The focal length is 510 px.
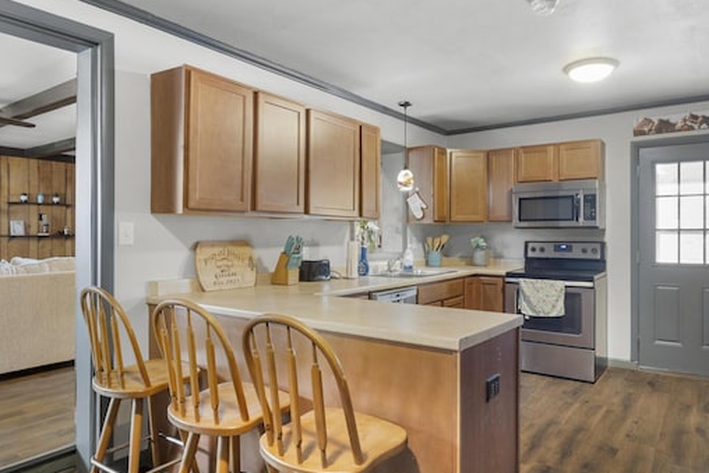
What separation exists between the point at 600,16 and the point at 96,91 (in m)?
2.60

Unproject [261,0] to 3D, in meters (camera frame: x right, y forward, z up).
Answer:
(-0.47, 2.51, 1.19)

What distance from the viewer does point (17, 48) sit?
3.39 meters

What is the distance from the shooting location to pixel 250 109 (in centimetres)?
286

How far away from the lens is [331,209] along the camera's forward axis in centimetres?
346

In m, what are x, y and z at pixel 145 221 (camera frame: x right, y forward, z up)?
(-1.10, 2.68, 0.08)

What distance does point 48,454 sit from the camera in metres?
2.47

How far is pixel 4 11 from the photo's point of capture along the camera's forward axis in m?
2.11

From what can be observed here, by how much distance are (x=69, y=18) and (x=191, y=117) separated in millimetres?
687

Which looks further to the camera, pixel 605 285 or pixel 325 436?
pixel 605 285

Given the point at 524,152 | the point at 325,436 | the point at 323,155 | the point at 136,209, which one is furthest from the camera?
the point at 524,152

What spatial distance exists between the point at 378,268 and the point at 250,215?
6.09 feet

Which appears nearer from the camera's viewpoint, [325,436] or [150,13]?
[325,436]

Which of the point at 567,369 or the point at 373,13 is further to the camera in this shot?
the point at 567,369

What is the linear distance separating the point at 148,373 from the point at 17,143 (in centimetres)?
639

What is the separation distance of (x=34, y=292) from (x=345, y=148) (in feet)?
9.20

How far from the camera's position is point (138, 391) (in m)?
2.07

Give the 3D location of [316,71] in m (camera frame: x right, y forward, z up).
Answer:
(-0.27, 3.58, 1.18)

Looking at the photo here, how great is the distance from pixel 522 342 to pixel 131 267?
3.26 meters

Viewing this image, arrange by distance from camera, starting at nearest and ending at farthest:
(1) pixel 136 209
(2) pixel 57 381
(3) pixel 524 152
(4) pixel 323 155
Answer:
(1) pixel 136 209 < (4) pixel 323 155 < (2) pixel 57 381 < (3) pixel 524 152

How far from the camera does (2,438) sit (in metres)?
2.91

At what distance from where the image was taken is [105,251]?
2.46 metres

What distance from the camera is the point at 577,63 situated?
3293 mm
